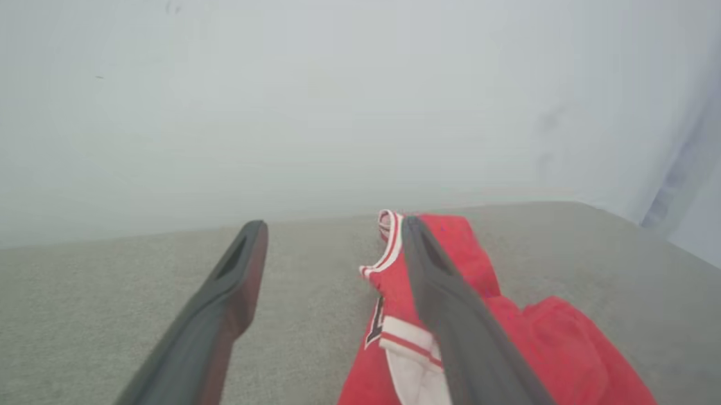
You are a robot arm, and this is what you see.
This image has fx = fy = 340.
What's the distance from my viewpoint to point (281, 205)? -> Maybe 60.7 cm.
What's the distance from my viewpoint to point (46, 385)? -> Maybe 20.9 cm.
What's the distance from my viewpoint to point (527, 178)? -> Maybe 78.9 cm.
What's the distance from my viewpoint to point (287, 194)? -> Maybe 60.2 cm.
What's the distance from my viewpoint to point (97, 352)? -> Maybe 23.7 cm.
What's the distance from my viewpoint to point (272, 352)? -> Maybe 25.4 cm.
